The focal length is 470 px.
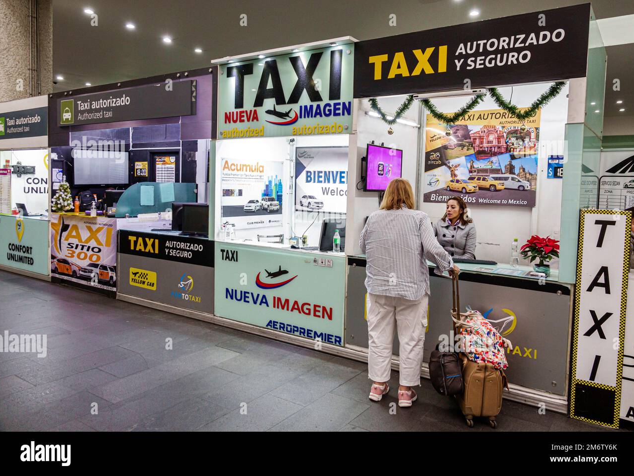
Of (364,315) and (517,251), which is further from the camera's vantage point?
(517,251)

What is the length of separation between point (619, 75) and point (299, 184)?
726cm

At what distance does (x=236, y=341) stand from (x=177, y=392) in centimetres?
118

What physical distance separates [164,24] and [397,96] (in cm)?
528

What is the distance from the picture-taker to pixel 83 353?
4058 millimetres

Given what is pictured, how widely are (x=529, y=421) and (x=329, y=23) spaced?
6038mm

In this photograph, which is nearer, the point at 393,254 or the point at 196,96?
the point at 393,254

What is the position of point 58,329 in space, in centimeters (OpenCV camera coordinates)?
(-258, 92, 467)

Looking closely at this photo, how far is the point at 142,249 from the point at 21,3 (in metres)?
5.08

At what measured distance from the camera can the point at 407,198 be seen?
10.7 feet

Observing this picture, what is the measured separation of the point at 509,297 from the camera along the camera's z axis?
3.32m

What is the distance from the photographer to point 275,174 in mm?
5560

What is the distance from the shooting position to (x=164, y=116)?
17.4 ft

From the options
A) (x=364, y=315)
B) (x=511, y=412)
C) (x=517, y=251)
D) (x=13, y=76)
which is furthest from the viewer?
(x=13, y=76)

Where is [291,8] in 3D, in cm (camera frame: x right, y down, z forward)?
(-36, -315, 641)

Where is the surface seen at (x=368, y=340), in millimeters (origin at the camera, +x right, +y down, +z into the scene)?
(434, 871, 3950)

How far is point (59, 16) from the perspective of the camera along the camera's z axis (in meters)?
7.71

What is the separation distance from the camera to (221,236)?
5.07 m

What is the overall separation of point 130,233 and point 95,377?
2537mm

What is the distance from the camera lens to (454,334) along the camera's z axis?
10.5ft

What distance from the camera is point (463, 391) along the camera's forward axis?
2.93 meters

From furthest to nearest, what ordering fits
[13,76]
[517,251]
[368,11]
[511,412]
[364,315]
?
[13,76]
[368,11]
[517,251]
[364,315]
[511,412]

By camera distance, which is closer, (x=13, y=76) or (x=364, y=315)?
(x=364, y=315)
